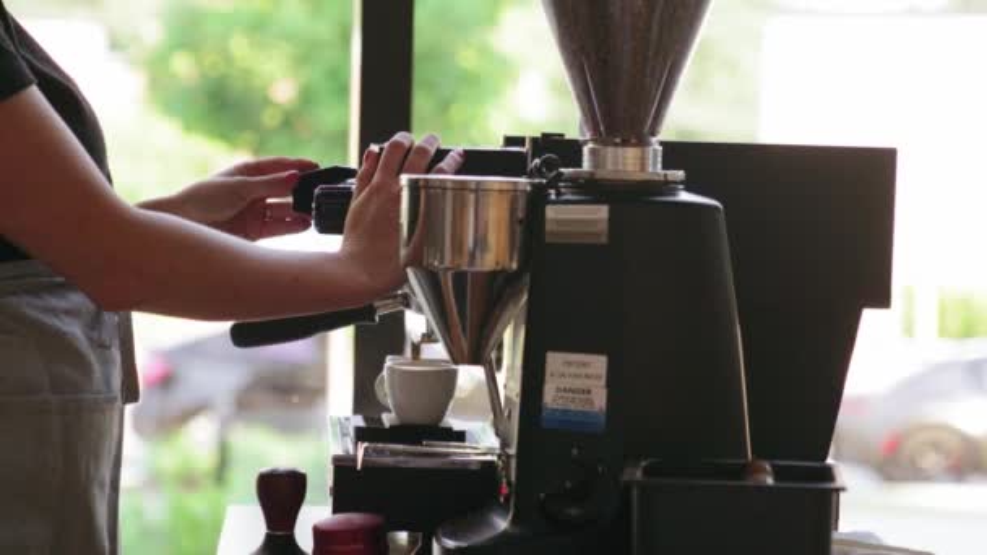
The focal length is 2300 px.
### Of the spot at [468, 83] and the white espresso cup at [418, 388], is the latter farther from the camera?
A) No B) Yes
A

### How far is it from the silver metal label plate at [578, 224] over to the white espresso cup at [418, 388]?
A) 1.33m B) 0.79m C) 2.24m D) 0.47m
D

### State how much farther from the camera the spot at [749, 98] is than the spot at [590, 289].
A) 0.96m B) 1.54m C) 3.90m D) 2.45m
B

### For this image, is the silver metal label plate less than 1m away from the camera?
A) Yes B) No
B

### What is the Euclidean distance between the spot at [590, 289] and the spot at [67, 218]?
A) 0.29m B) 0.18m C) 0.69m D) 0.45m
D

### In three-dimensional space, how far apart are the spot at [468, 83] and the spot at [749, 98]?
A) 0.10m B) 0.20m C) 0.89m D) 0.42m
D

### Depth of the spot at [67, 218] from the viewer?
A) 1.94m B) 1.26m
A

